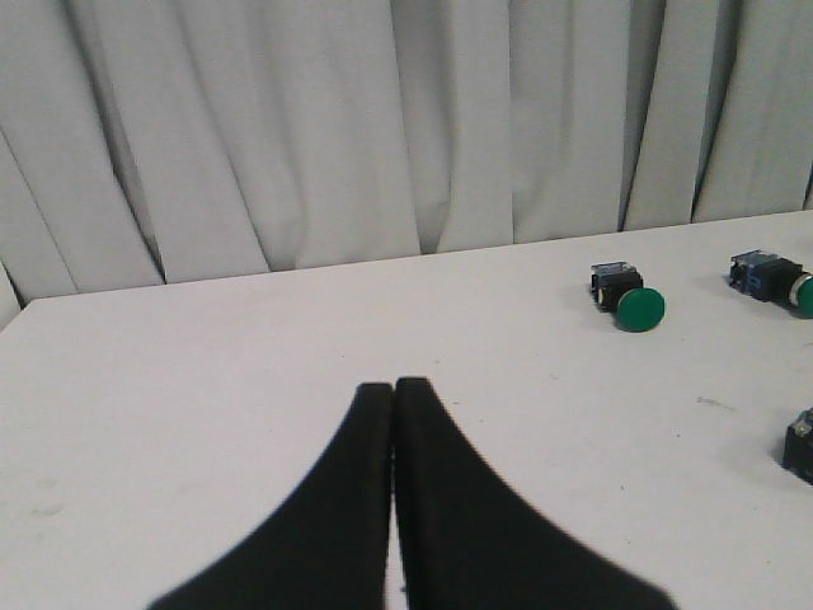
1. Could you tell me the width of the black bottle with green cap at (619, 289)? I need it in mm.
The black bottle with green cap at (619, 289): about 39 millimeters.
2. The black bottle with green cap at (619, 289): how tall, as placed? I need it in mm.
I'd say 33 millimeters.
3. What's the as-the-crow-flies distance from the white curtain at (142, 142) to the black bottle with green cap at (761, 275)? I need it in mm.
Close to 566 millimeters.
